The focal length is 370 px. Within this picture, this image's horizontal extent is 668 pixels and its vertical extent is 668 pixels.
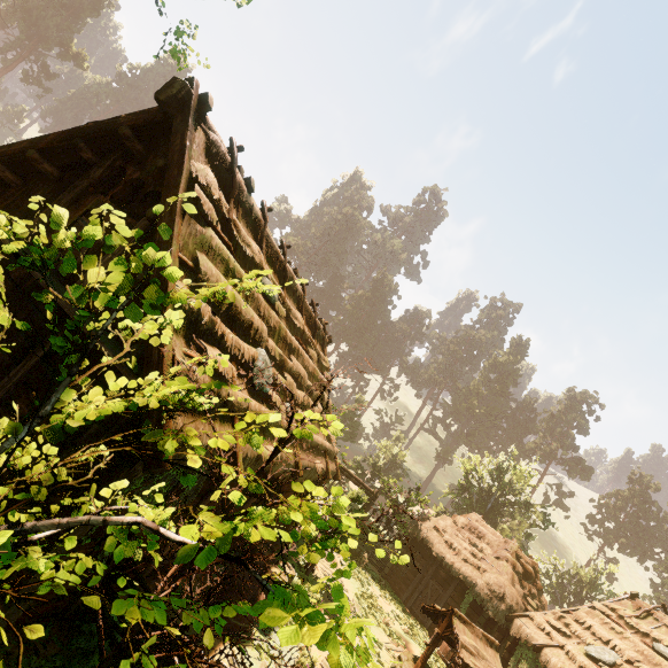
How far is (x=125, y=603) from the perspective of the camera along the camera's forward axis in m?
1.61

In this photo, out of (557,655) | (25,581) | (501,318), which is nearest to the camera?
(25,581)

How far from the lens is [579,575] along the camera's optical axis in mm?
37862

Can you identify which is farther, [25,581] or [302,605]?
[25,581]

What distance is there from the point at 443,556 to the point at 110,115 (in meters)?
98.3

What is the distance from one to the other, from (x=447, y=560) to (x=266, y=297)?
18.7m

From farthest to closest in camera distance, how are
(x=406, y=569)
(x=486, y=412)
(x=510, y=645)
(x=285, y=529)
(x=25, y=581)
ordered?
(x=486, y=412), (x=406, y=569), (x=510, y=645), (x=285, y=529), (x=25, y=581)

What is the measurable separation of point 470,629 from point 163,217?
14262 mm

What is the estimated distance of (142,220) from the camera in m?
6.40

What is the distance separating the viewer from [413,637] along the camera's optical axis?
16.3m

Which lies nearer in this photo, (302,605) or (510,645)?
(302,605)

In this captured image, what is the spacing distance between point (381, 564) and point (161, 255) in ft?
82.2

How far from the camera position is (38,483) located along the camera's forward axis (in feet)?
14.1

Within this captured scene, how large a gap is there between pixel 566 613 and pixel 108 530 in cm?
2250

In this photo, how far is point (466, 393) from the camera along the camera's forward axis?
211ft

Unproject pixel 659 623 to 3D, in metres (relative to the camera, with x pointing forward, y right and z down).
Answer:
(15.81, 13.94, 12.41)

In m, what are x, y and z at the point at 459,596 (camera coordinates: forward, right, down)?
(19.02, 6.50, 13.56)

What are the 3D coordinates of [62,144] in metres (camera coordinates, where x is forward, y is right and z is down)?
(7.09, -5.26, -3.68)

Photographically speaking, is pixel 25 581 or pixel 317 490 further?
pixel 25 581

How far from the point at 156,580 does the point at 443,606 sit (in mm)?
17256

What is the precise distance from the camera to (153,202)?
7000 mm

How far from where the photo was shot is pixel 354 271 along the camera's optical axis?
3099 inches

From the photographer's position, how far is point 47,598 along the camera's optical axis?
5225 mm
